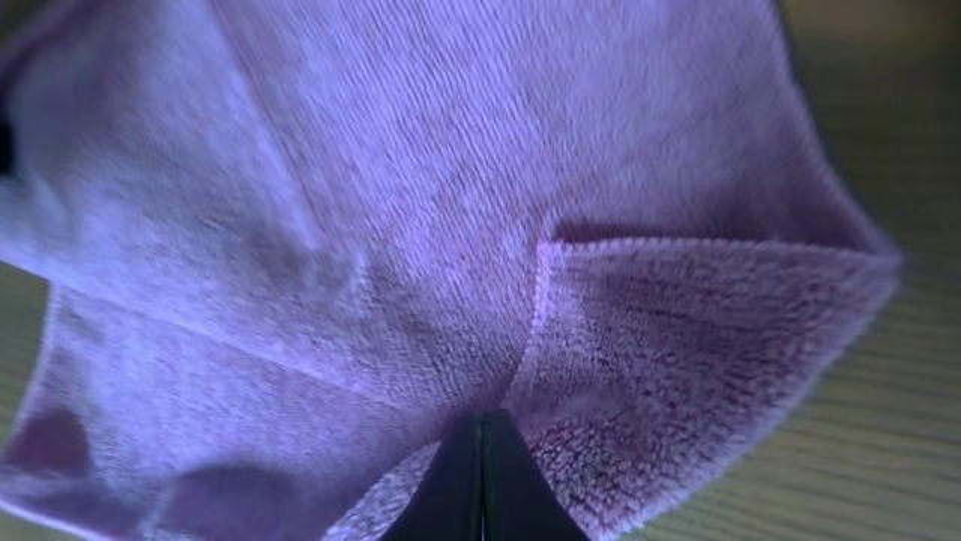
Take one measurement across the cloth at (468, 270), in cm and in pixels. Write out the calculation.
True size ≈ 28.1 cm
Opposite edges: (30, 270), (897, 270)
Size in the image = 897 - 30 = 867 px
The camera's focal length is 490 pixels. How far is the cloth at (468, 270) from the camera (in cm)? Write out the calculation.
Distance from the camera = focal length * true size / size in the image = 490 * 28.1 / 867 = 15.9 cm
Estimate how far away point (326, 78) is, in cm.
15.2
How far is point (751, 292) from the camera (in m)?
0.118
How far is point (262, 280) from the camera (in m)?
0.164
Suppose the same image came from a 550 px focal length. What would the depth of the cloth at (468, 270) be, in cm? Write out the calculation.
Distance from the camera = focal length * true size / size in the image = 550 * 28.1 / 867 = 17.8 cm
